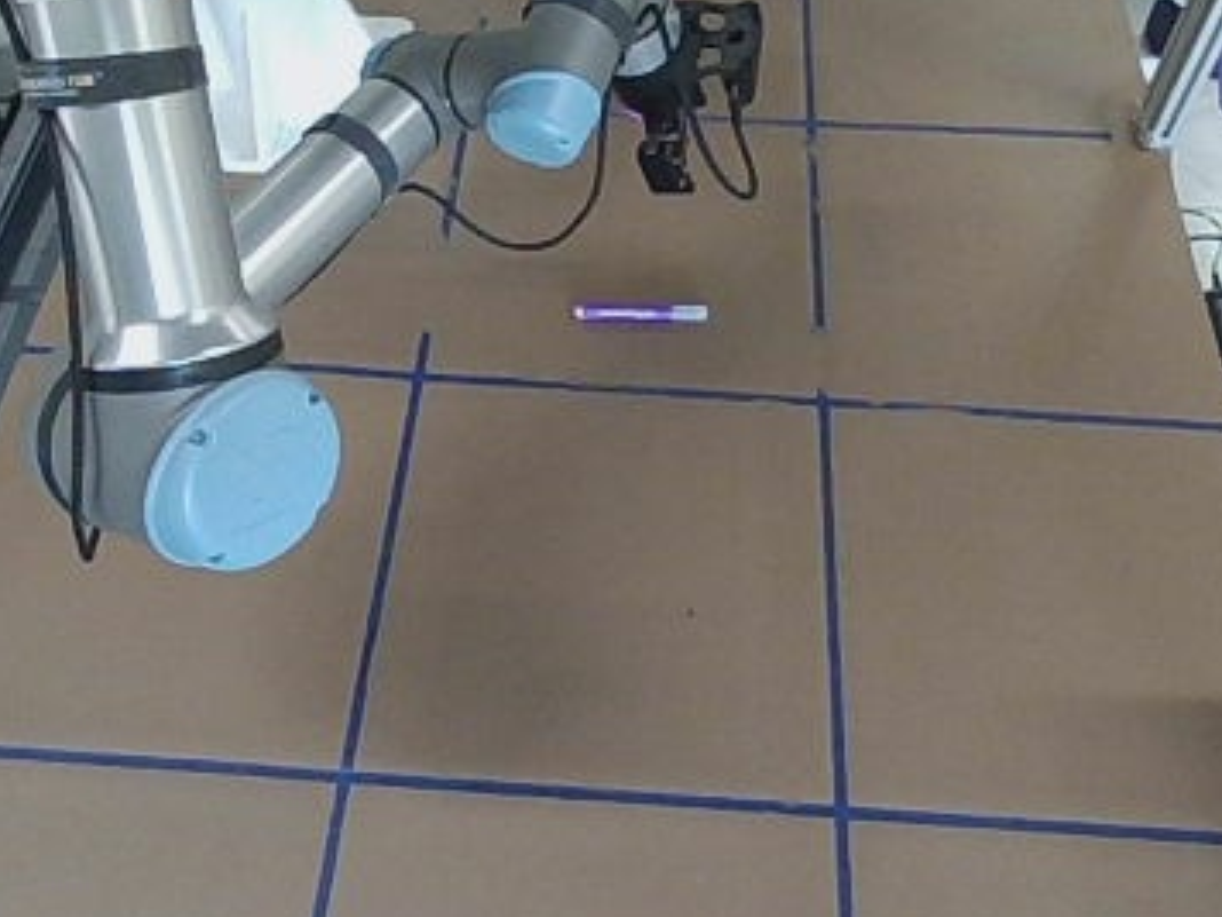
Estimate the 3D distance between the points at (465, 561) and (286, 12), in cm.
62.5
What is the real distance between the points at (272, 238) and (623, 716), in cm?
47.9
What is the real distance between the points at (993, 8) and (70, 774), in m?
1.351
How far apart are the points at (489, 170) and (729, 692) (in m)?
0.665
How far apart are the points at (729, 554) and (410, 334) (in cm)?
39.8
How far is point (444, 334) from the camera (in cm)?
128.8
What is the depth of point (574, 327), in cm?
129.1
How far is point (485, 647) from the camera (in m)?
1.087
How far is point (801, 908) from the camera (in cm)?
96.3
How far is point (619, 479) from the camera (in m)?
1.187
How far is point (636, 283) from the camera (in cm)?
132.8
